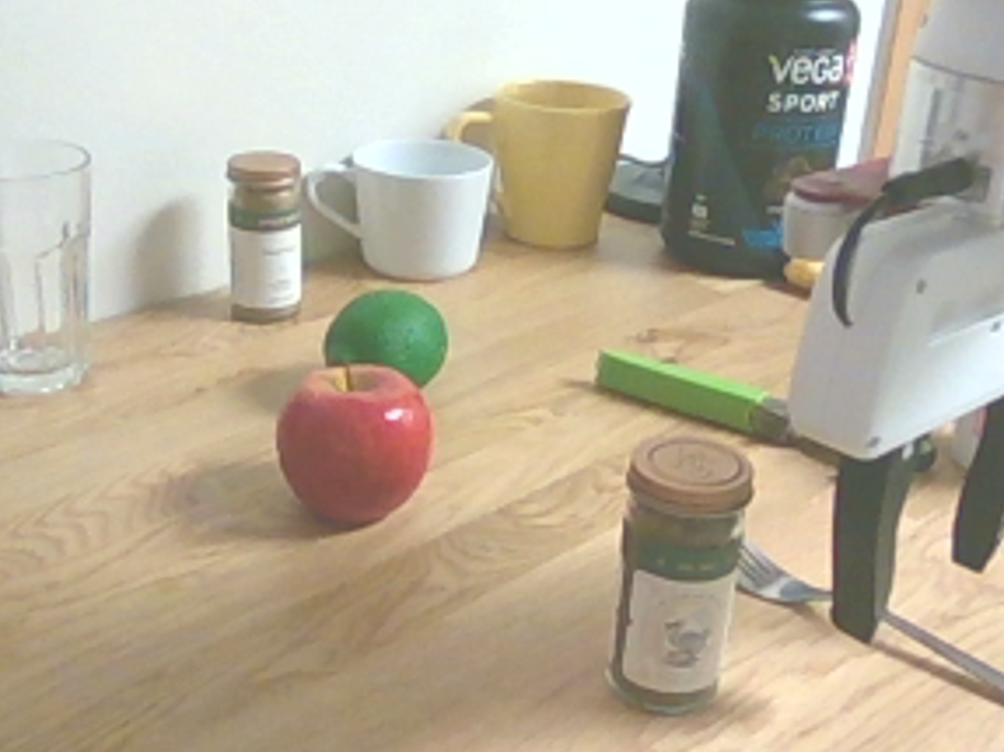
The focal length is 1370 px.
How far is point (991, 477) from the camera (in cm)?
58.7
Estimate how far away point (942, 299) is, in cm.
47.2
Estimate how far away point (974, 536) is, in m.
0.601
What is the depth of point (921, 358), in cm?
47.2
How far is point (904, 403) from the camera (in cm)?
47.5
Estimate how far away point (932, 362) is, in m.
0.478
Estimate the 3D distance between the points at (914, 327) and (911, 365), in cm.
1.5
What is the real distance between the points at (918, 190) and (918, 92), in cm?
5.1
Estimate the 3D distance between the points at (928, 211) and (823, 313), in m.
0.050
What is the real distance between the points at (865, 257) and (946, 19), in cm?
9.3
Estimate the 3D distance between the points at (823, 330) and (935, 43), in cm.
10.9
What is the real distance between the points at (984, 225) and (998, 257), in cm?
1.8
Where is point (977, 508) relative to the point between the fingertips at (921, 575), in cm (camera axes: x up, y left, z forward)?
2.6, -3.1, 1.8
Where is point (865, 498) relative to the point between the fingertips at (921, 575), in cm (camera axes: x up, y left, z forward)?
3.8, 4.1, -5.7
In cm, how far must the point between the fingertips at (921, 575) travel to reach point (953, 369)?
12.6
